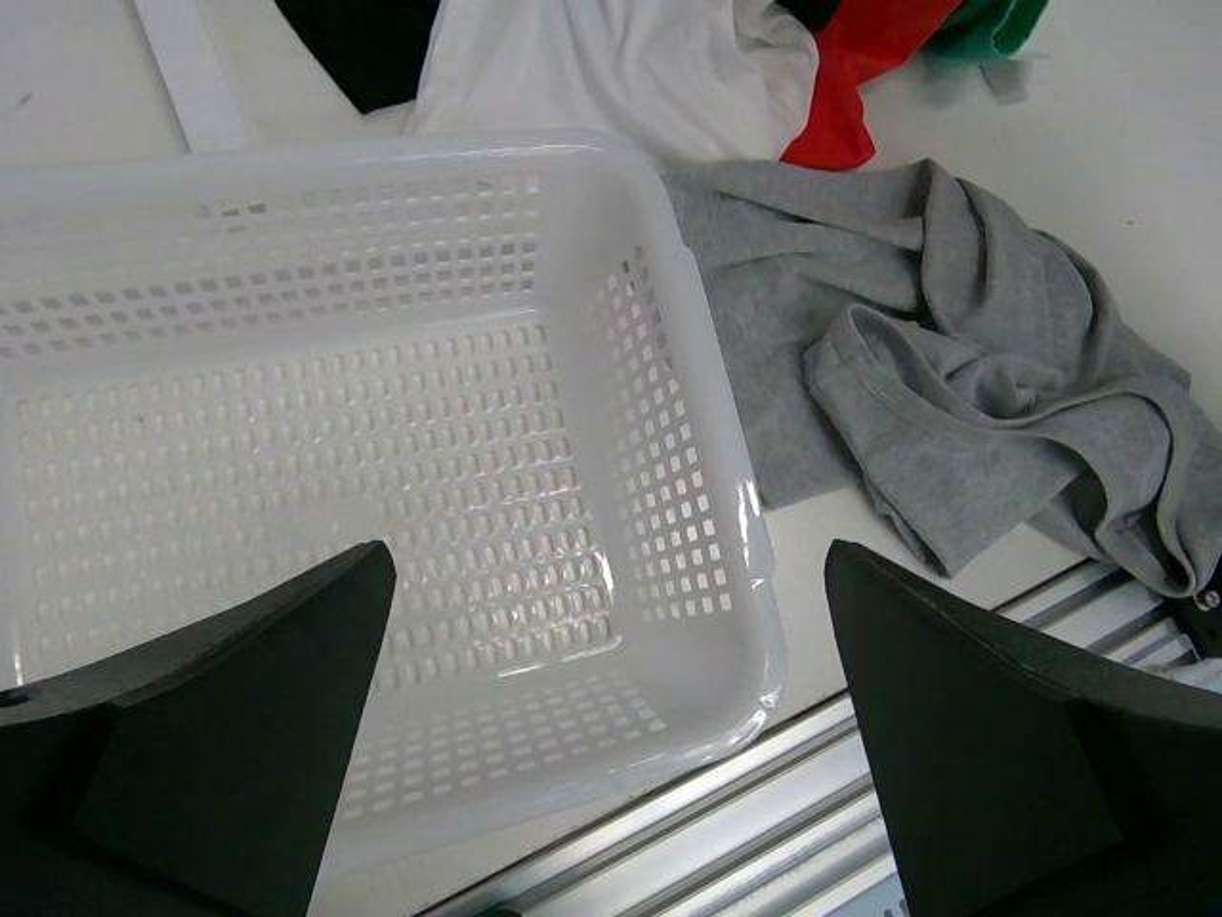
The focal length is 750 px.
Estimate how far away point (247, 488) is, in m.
0.36
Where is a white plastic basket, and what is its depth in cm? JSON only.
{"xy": [440, 348], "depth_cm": 39.0}
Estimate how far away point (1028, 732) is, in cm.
7.8
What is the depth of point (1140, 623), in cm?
44.3
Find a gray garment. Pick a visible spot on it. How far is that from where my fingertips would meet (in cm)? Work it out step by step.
Where the fingertips would meet: pixel (607, 556), depth ≈ 14.9 cm
Gray garment: pixel (927, 352), depth ≈ 40.8 cm
Forward = object depth - fingertip depth = 40.8 - 14.9 = 25.9 cm
Right of the fingertips ≈ 17.2 cm
Down from the fingertips ≈ -8.2 cm
Straight-line distance = √(forward² + right² + down²) = √(25.9² + 17.2² + (-8.2)²) = 32.2 cm
